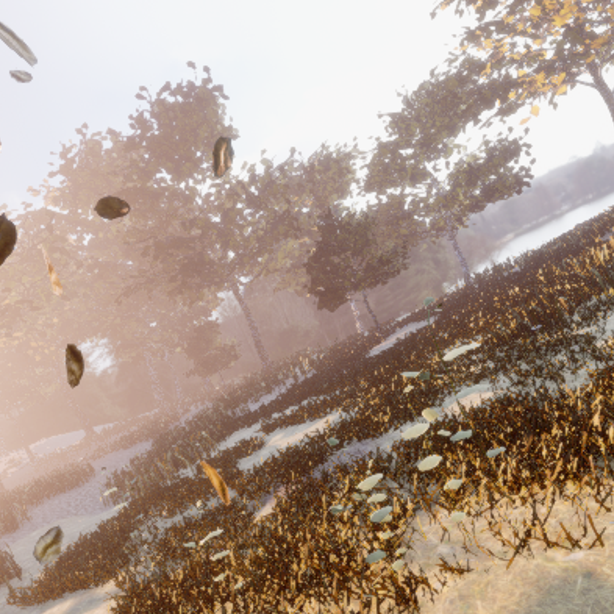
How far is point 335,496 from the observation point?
8976 millimetres

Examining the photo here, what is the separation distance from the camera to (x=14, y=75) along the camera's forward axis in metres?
5.27

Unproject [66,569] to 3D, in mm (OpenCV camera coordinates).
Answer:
(-6358, 6925, 11896)

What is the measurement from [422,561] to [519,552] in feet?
4.07

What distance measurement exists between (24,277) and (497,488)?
161 ft

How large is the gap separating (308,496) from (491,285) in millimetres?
28185

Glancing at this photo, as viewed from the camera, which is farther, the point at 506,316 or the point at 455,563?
the point at 506,316

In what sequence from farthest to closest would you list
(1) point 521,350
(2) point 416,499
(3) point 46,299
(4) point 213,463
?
(3) point 46,299
(4) point 213,463
(1) point 521,350
(2) point 416,499

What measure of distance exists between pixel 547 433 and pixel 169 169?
42.3 meters

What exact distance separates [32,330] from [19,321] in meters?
5.28

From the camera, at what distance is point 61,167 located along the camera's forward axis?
56.9 meters

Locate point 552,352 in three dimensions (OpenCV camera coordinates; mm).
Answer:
(5740, 1169, 12294)

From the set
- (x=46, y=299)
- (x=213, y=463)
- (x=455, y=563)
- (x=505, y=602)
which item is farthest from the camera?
(x=46, y=299)

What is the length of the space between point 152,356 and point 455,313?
55558mm

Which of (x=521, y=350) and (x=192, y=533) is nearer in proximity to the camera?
(x=192, y=533)

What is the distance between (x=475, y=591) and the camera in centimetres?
524

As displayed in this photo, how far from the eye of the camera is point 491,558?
5.71 meters

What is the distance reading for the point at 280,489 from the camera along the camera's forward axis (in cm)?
1204

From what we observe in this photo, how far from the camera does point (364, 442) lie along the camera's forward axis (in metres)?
12.7

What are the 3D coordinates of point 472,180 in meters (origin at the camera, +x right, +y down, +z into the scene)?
(14.32, -10.69, 47.41)

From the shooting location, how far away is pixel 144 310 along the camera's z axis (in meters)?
64.9

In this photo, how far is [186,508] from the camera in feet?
44.4
